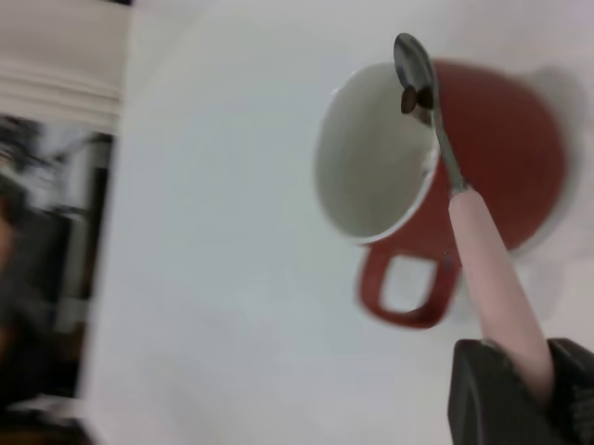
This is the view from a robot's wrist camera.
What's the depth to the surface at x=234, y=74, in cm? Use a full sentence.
The z-distance from the camera to the surface at x=234, y=74 is 52.1 cm.
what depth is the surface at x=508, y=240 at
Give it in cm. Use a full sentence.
The camera is separated from the surface at x=508, y=240 by 25.4 cm.
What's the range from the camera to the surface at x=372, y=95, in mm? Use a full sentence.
Along the camera's viewing axis, the surface at x=372, y=95 is 248 mm out.
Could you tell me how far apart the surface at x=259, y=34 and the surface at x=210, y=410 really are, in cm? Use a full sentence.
As the crow flies, the surface at x=259, y=34 to the surface at x=210, y=410 is 33.0 cm.
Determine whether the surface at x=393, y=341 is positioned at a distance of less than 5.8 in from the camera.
no
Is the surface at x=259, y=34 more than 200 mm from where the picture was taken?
yes
